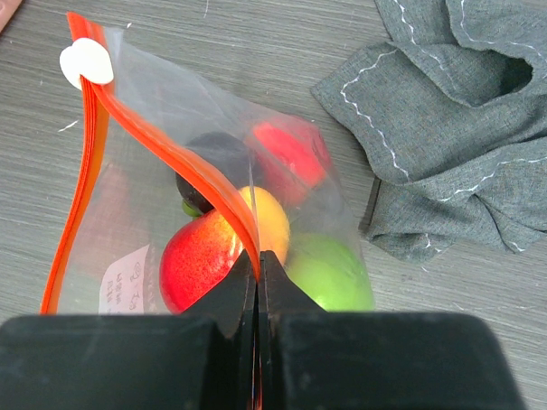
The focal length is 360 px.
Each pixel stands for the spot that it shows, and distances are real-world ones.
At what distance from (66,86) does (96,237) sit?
16.4 centimetres

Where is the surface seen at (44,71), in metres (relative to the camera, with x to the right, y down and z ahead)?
(-0.244, -0.142, 0.371)

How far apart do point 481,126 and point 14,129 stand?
46.6 cm

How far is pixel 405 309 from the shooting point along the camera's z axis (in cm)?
35.1

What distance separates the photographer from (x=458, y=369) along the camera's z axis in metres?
0.031

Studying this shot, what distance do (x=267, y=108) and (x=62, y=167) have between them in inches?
8.85

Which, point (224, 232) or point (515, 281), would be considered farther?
point (515, 281)

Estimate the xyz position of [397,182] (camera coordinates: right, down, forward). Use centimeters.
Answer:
(11.1, -2.0, 32.3)

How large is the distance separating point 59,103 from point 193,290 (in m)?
0.290

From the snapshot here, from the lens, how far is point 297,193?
0.330 metres

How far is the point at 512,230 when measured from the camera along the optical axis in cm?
31.9

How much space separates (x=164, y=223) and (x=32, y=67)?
8.70 inches

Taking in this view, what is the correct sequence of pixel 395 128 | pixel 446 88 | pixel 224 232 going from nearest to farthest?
1. pixel 224 232
2. pixel 446 88
3. pixel 395 128

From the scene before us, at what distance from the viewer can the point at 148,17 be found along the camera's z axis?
0.366 m

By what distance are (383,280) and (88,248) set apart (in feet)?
1.006

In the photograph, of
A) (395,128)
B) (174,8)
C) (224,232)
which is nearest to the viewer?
(224,232)

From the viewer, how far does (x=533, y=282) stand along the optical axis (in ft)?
1.133

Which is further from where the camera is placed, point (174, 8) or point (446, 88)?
point (174, 8)

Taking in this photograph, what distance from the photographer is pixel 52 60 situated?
0.371 m

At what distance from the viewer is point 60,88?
369 mm

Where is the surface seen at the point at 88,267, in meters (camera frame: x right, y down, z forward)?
(-0.196, 0.066, 0.366)

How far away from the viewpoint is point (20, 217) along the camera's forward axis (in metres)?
0.371
